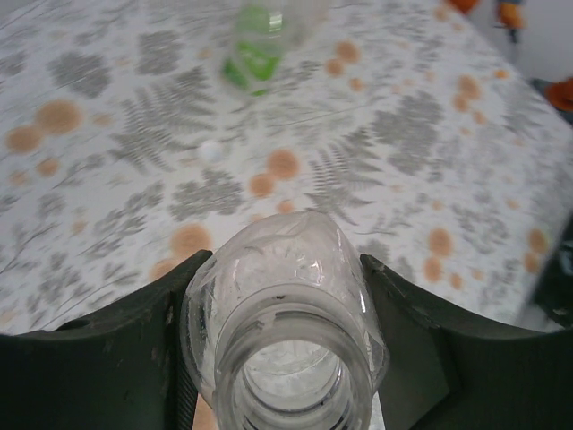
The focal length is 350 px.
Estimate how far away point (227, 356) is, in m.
0.09
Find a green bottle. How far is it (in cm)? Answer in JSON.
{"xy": [253, 49], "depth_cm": 35.5}
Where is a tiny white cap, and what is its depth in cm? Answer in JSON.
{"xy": [212, 150], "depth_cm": 41.3}
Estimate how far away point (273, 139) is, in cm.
44.0
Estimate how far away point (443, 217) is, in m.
0.49
